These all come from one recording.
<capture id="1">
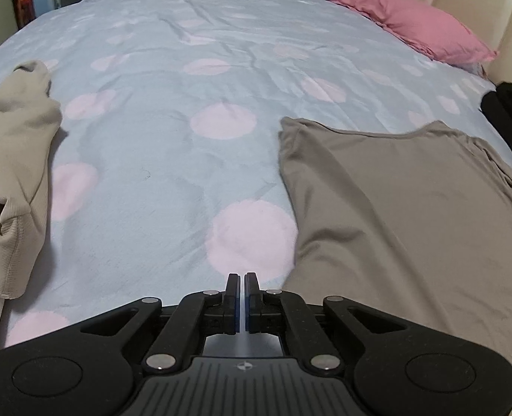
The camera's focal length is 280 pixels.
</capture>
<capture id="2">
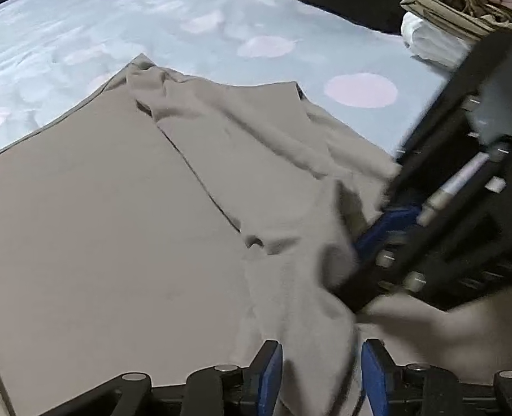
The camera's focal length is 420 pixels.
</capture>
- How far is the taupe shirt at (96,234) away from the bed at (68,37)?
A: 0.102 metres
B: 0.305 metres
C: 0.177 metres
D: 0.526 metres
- D
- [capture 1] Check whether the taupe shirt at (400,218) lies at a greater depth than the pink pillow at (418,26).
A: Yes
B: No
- B
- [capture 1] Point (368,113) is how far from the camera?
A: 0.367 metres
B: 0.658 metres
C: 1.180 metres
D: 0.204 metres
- A
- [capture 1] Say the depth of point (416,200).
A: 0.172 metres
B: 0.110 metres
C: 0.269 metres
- C
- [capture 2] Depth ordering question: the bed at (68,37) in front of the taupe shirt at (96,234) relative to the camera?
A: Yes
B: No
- B
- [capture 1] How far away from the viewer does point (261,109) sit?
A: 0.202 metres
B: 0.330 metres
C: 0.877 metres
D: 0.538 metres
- B
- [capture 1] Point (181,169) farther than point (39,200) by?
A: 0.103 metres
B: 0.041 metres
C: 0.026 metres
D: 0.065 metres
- D
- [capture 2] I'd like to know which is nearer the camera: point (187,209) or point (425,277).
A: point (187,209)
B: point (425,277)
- B
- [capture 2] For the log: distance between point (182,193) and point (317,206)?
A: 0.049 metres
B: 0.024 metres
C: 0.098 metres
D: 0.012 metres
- C
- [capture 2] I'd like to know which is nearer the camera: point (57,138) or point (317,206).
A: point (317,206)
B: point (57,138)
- A
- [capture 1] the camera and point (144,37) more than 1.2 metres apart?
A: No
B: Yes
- A
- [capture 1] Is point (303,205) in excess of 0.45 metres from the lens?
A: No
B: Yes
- A
